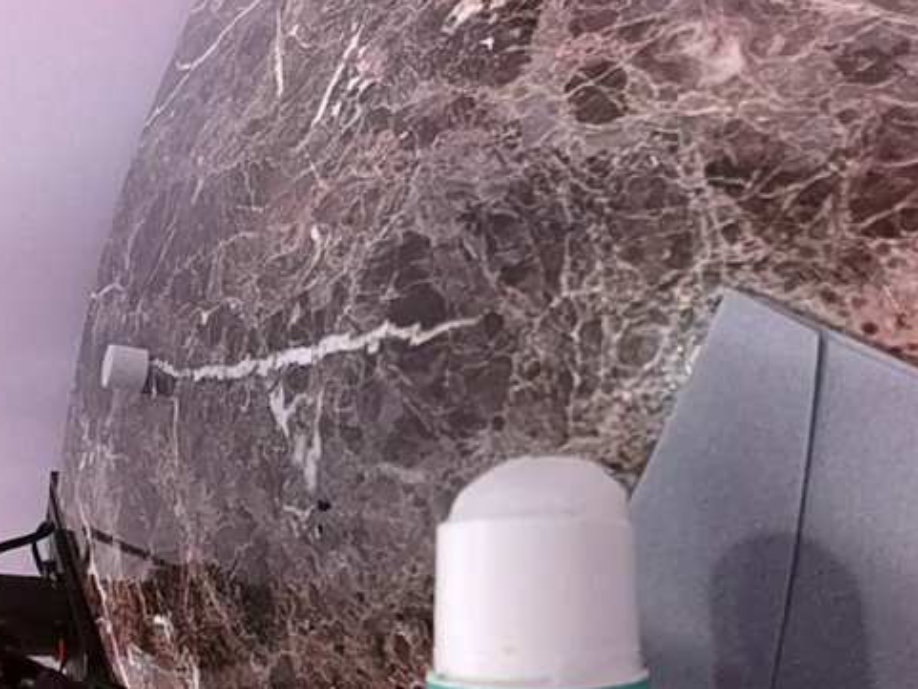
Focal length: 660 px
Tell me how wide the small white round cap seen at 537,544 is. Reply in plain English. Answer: The estimated width of the small white round cap seen at 537,544 is 2.0 cm.
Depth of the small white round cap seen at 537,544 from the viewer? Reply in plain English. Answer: The range from the camera to the small white round cap seen at 537,544 is 5.8 cm.
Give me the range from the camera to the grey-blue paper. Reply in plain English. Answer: The distance from the camera to the grey-blue paper is 7.5 cm.
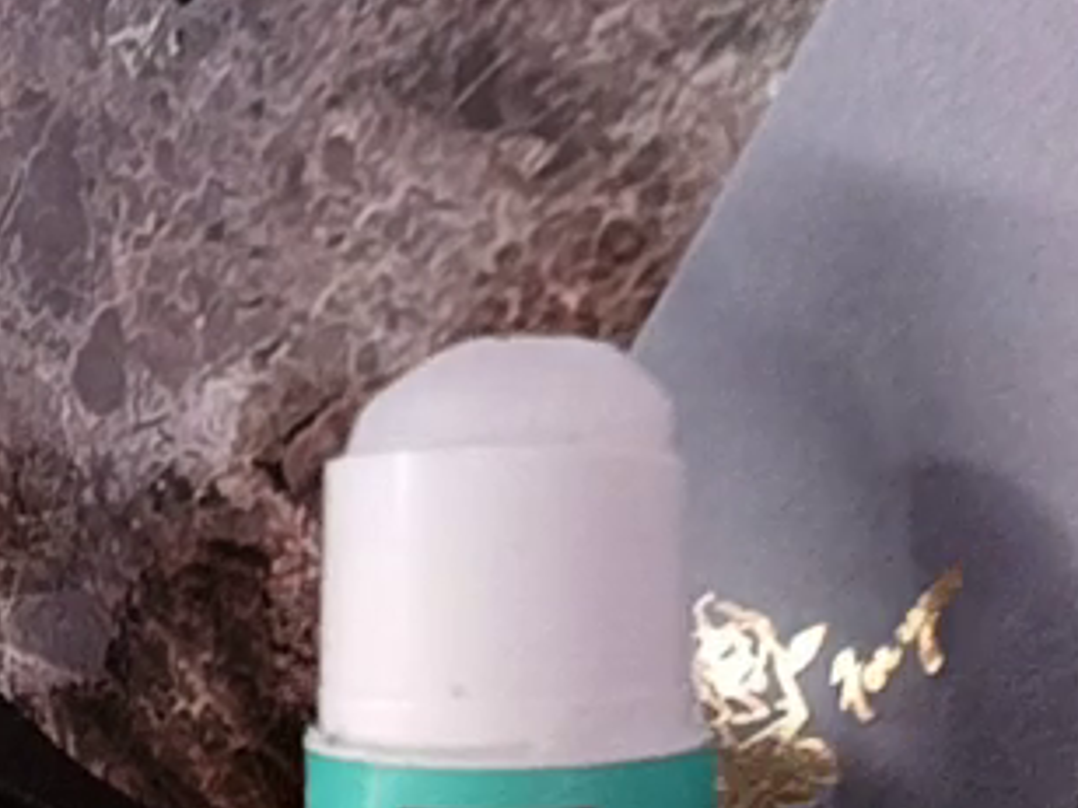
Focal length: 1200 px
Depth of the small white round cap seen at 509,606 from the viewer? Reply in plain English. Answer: The range from the camera to the small white round cap seen at 509,606 is 5.8 cm.
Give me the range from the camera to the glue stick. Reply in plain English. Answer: The distance from the camera to the glue stick is 5.6 cm.
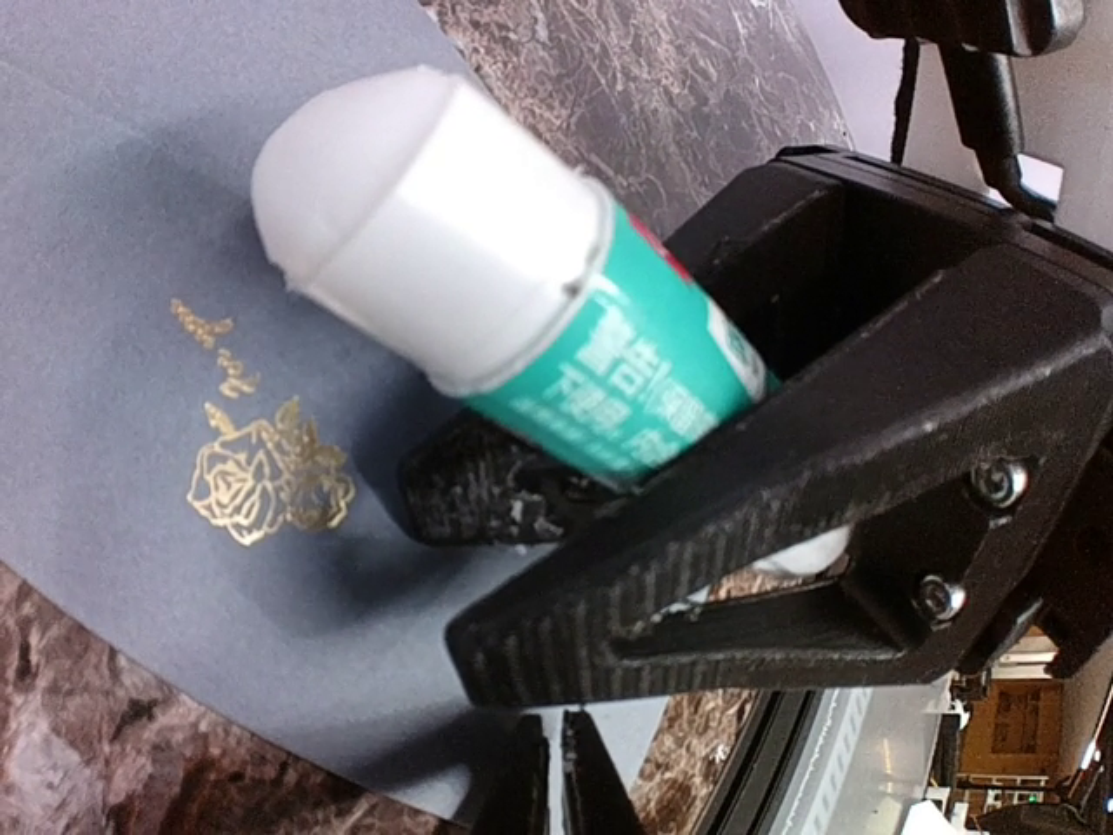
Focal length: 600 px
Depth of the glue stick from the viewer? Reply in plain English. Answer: The range from the camera to the glue stick is 3.7 cm.
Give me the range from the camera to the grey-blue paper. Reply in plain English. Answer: The distance from the camera to the grey-blue paper is 6.4 cm.
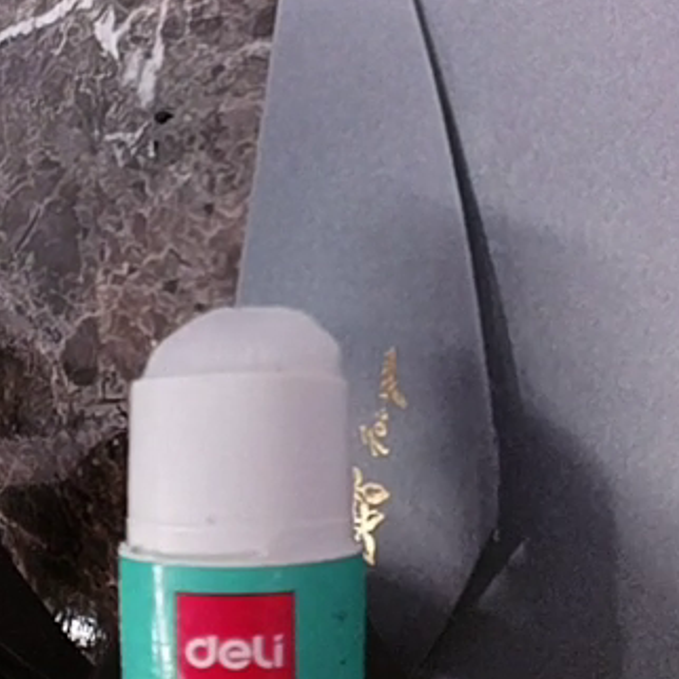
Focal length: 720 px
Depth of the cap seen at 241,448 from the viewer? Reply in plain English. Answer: The range from the camera to the cap seen at 241,448 is 5.7 cm.
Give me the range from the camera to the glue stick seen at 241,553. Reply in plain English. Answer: The distance from the camera to the glue stick seen at 241,553 is 5.5 cm.
